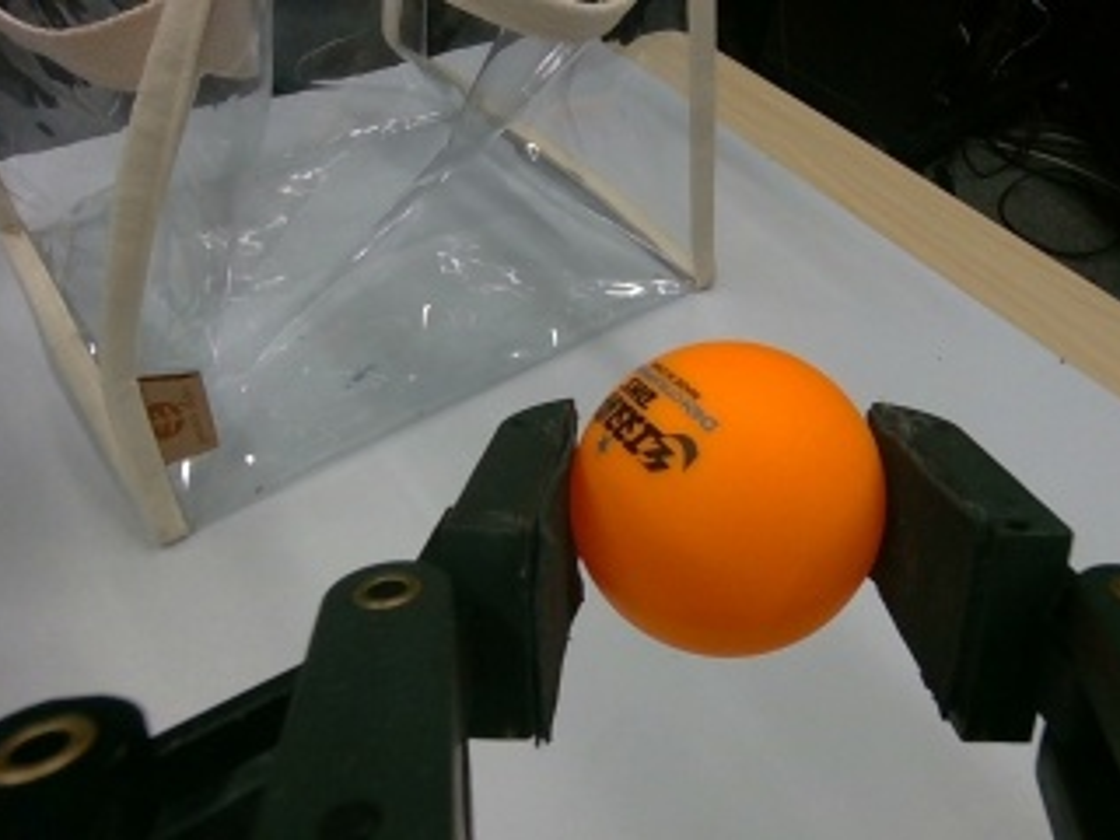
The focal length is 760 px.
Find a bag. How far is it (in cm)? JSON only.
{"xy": [334, 208], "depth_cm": 38.2}
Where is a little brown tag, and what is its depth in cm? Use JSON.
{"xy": [173, 393], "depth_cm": 24.1}
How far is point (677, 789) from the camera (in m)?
0.221
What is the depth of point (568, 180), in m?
0.414
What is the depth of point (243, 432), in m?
0.290
